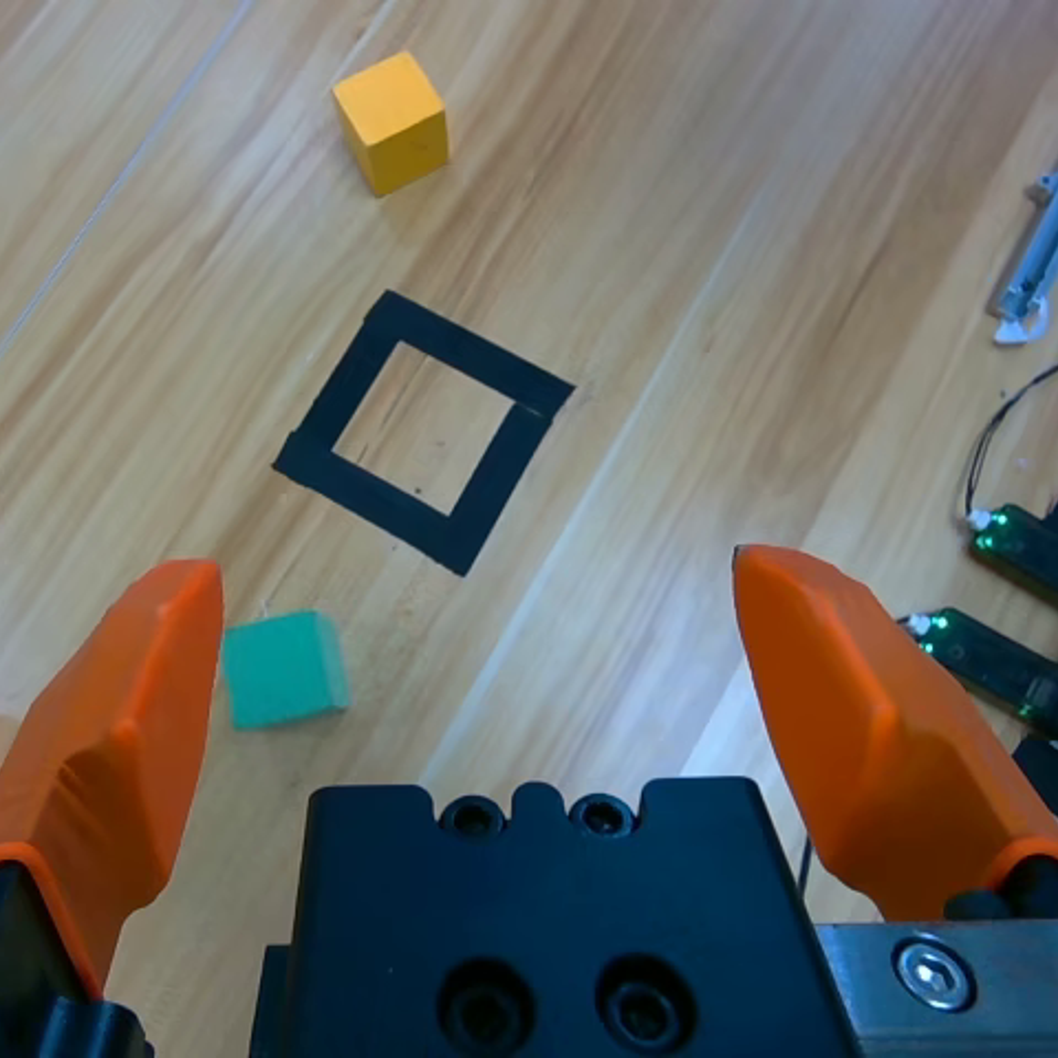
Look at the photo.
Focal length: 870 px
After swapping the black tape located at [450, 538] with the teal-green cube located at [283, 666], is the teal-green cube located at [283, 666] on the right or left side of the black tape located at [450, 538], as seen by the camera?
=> right
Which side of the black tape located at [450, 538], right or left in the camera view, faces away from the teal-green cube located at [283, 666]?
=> right
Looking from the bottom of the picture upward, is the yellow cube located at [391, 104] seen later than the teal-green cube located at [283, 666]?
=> yes
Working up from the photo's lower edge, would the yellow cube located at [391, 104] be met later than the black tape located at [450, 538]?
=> yes
